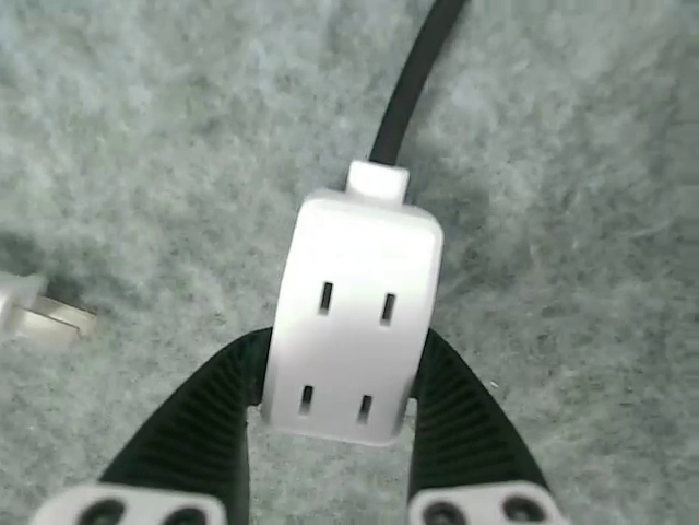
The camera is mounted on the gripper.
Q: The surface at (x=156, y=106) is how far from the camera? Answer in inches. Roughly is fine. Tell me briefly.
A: Maybe 4 inches.
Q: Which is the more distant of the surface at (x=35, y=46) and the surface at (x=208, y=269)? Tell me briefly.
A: The surface at (x=208, y=269) is more distant.
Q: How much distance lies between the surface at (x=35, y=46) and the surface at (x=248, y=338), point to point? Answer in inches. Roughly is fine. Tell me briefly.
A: They're about 3 inches apart.
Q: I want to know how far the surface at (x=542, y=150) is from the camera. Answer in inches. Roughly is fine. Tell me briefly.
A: 4 inches.
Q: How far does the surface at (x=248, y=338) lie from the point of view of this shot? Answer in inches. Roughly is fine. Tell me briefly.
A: I'd say 5 inches.
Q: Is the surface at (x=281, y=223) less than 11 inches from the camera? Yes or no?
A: Yes.
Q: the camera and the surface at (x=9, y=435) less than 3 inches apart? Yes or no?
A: No.
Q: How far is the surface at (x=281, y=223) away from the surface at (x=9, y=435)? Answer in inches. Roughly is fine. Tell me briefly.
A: About 5 inches, straight-line.
